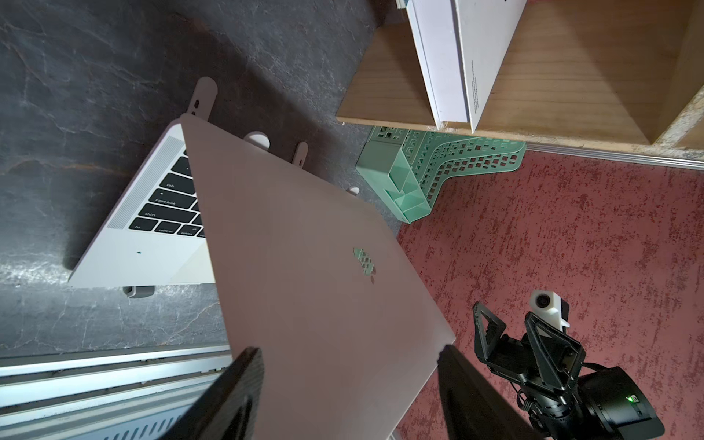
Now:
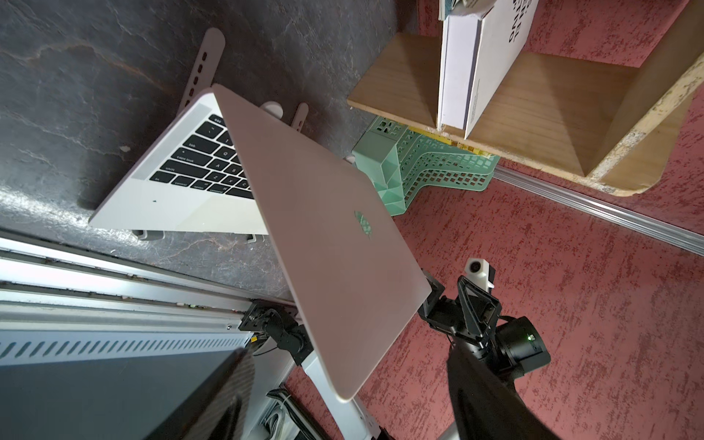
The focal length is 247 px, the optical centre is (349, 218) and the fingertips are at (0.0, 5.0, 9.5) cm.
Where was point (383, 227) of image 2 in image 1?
[391, 262]
